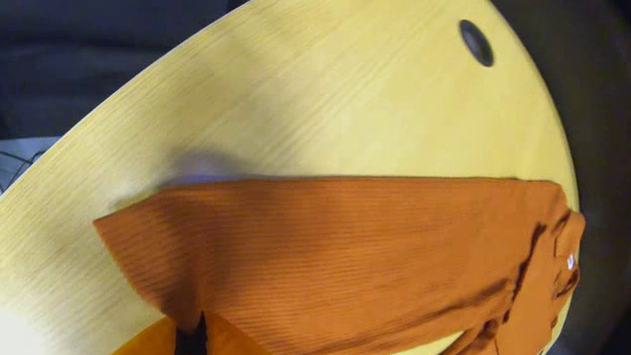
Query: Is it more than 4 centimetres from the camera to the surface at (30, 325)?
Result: Yes.
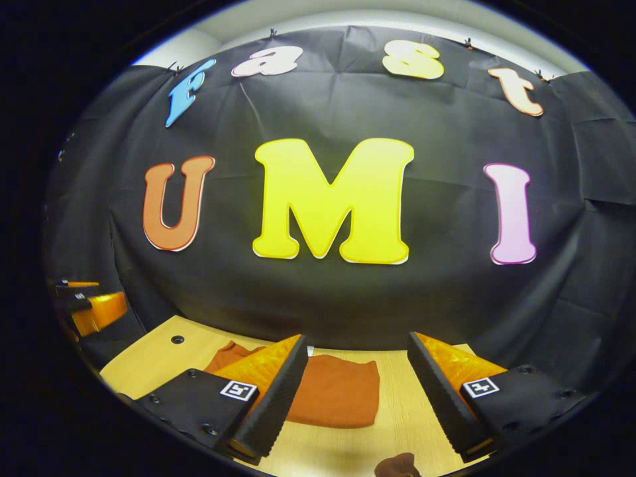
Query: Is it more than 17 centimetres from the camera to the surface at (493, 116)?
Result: Yes.
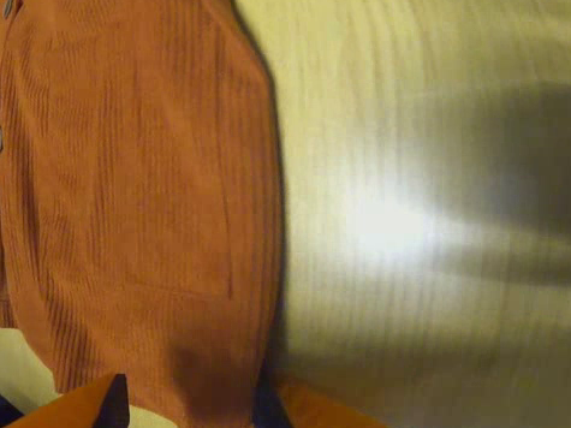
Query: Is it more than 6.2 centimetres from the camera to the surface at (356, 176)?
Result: Yes.
